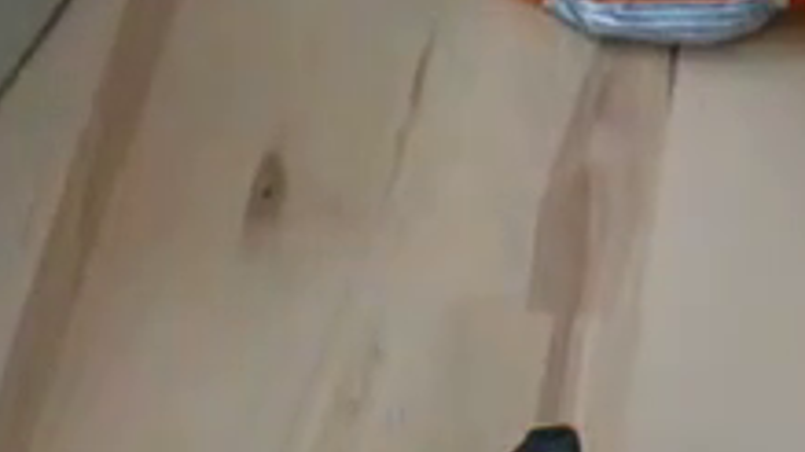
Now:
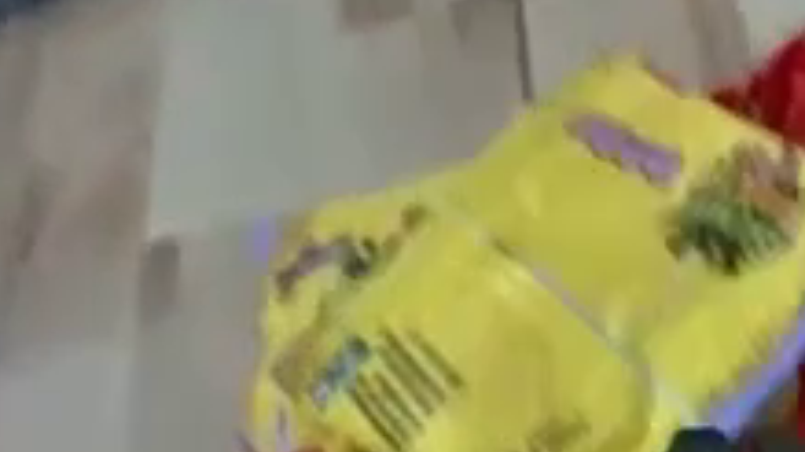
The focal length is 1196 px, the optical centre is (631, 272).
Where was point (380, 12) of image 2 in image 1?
out of view
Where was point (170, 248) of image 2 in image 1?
out of view
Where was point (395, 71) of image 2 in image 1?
out of view
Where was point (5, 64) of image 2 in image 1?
out of view
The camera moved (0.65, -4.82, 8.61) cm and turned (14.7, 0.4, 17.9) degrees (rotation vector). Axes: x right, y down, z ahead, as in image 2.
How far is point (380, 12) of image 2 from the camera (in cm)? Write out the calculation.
Match in image 1: out of view, so can't triangulate
Depth ≈ 26.6 cm
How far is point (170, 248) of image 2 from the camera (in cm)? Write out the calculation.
Match in image 1: out of view, so can't triangulate
Depth ≈ 24.5 cm
